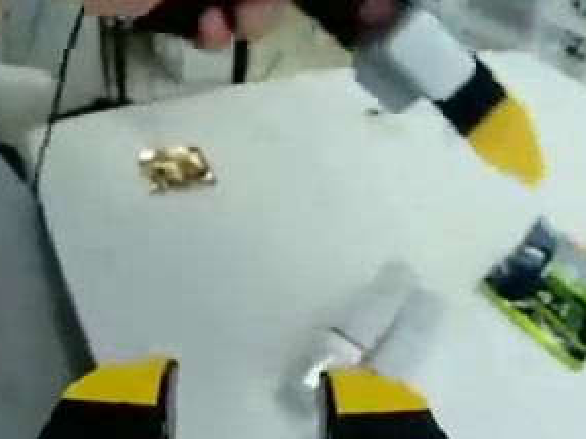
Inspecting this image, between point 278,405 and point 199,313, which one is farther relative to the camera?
point 199,313

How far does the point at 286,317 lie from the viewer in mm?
289

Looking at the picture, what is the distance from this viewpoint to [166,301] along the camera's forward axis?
28.3cm

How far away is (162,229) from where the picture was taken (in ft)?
1.094

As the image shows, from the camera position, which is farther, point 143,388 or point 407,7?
point 407,7

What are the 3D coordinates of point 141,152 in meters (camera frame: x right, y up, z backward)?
(-0.150, 0.066, -0.410)

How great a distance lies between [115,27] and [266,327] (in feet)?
5.129

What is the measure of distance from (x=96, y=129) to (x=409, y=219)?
13.28 inches

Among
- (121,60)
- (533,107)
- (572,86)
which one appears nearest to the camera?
(533,107)

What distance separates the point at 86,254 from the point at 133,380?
0.243 metres

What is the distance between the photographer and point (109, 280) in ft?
0.935

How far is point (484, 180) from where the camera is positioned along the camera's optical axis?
0.460 metres

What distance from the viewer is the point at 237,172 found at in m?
0.407

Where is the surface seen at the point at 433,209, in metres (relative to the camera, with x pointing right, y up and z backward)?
(0.137, 0.007, -0.404)

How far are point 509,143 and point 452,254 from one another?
0.198 metres

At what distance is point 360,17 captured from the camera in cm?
15.0

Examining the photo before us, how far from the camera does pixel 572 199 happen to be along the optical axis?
1.512 ft

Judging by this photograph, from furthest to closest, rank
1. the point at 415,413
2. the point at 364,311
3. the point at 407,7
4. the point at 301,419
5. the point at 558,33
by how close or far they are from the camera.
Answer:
1. the point at 558,33
2. the point at 364,311
3. the point at 301,419
4. the point at 407,7
5. the point at 415,413

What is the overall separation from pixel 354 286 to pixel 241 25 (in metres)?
0.206

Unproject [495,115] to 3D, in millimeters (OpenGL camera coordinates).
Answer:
(89, 42, -170)

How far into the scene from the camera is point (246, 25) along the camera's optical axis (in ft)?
0.595

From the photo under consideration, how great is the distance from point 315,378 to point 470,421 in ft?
0.359
